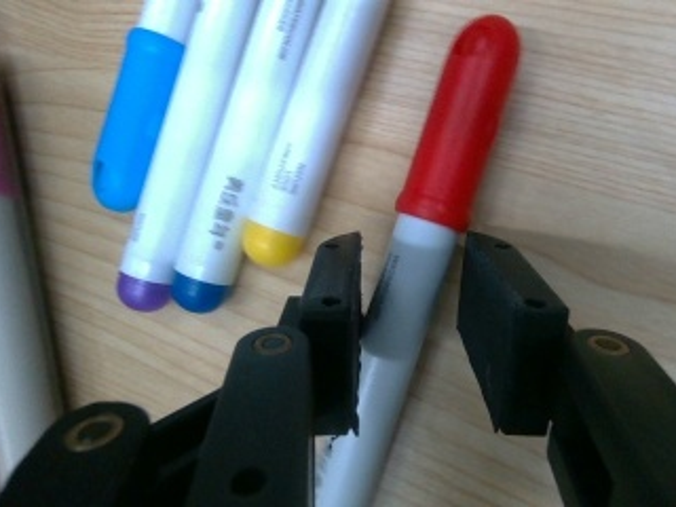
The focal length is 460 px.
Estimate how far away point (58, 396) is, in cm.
13.5
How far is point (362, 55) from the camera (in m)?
0.108
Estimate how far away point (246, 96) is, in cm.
11.1
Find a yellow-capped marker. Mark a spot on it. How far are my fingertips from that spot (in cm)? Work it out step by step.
Where the fingertips would meet: at (403, 279), depth: about 11.2 cm
Yellow-capped marker: at (273, 248), depth: about 11.0 cm
Forward = object depth - fingertip depth = 11.0 - 11.2 = -0.2 cm
Right of the fingertips: about -3.1 cm
Down from the fingertips: about -0.8 cm
Straight-line distance = sqrt(forward^2 + right^2 + down^2) = sqrt((-0.2)^2 + (-3.1)^2 + (-0.8)^2) = 3.2 cm
